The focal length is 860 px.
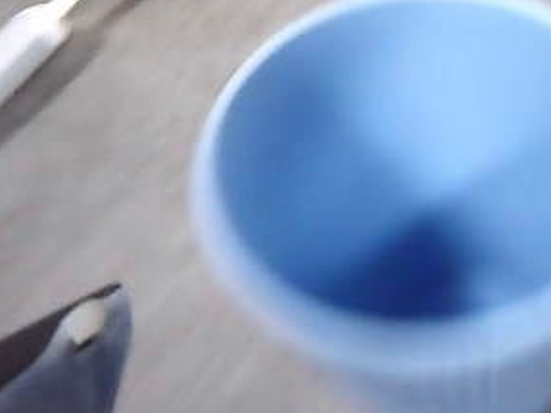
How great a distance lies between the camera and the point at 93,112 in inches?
12.57

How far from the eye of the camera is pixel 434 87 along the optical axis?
0.189 m

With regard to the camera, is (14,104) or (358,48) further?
(14,104)

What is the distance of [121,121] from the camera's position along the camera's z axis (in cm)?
31.3

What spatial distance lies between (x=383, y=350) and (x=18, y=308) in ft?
0.545

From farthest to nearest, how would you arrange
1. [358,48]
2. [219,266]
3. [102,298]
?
[219,266] > [358,48] > [102,298]

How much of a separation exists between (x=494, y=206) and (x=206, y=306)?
0.097 m

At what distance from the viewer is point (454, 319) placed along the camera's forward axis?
0.802 ft

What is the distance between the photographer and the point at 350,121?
192 mm

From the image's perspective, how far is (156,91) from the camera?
31.8 cm

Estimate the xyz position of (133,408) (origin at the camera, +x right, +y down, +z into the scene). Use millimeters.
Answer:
(-38, 55, 255)

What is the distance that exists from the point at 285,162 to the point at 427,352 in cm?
5.6

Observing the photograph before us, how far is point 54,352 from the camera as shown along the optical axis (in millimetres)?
113

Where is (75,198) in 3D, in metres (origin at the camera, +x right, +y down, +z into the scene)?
(-0.064, -0.003, 0.300)

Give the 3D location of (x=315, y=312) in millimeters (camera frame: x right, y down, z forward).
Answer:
(8, 20, 165)

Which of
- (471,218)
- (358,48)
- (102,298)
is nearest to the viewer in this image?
(102,298)

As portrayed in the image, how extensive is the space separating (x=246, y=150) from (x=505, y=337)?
0.201ft

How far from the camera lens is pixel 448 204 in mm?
217

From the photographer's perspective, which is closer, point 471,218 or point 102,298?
point 102,298

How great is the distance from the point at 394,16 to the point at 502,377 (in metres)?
0.074

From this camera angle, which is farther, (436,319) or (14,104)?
(14,104)

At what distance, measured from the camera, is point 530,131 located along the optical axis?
18.6cm

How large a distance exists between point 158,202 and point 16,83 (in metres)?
0.074
